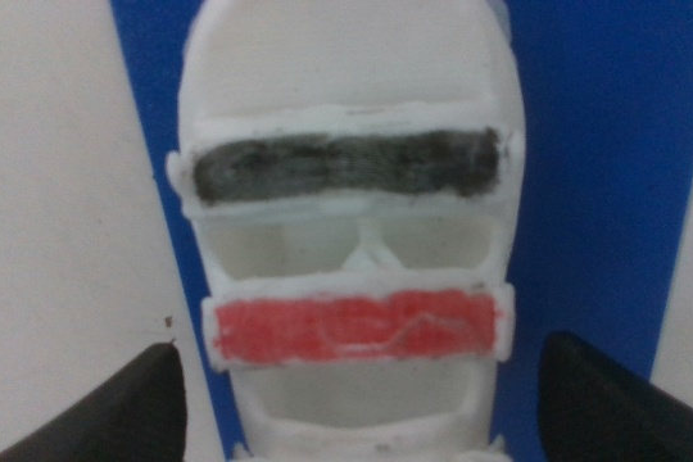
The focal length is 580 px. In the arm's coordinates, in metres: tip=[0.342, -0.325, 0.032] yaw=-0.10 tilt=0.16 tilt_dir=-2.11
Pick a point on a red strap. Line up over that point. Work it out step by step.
Red strap: pixel (359, 347)
Spot straight below the gripper: (372, 311)
Gap right in the picture ≈ 0.000 m
Gap up in the picture ≈ 0.023 m (measured in the arm's xy plane; from this camera angle, the point appears below the landing spot)
Picture right, in the arm's axes = (cos(yaw), sin(yaw)) = (cos(-0.10), sin(-0.10)) = (0.995, -0.100)
Picture up, in the arm's axes = (-sin(yaw), cos(yaw)) = (0.100, 0.995)
Move = gap right × picture right + gap up × picture up = 0.000 × (0.995, -0.100) + 0.023 × (0.100, 0.995) = (0.002, 0.023) m
Goal = tip + move = (0.342, -0.325) + (0.002, 0.023) = (0.344, -0.302) m
Length of the move = √(0.002² + 0.023²) = 0.023 m
Lined up to begin with (within 0.02 m)? 0.023 ≥ 0.02, so no
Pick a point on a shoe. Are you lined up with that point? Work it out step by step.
Shoe: pixel (347, 167)
Spot straight below the gripper: (372, 311)
Gap right in the picture ≈ -0.002 m
Gap up in the picture ≈ 0.050 m
Picture right, in the arm's axes = (cos(yaw), sin(yaw)) = (cos(-0.10), sin(-0.10)) = (0.995, -0.100)
Picture up, in the arm's axes = (-sin(yaw), cos(yaw)) = (0.100, 0.995)
Move = gap right × picture right + gap up × picture up = -0.002 × (0.995, -0.100) + 0.050 × (0.100, 0.995) = (0.003, 0.050) m
Goal = tip + move = (0.342, -0.325) + (0.003, 0.050) = (0.345, -0.275) m
Length of the move = √(0.003² + 0.050²) = 0.050 m
Lined up (within 0.02 m)? 0.050 ≥ 0.02, so no
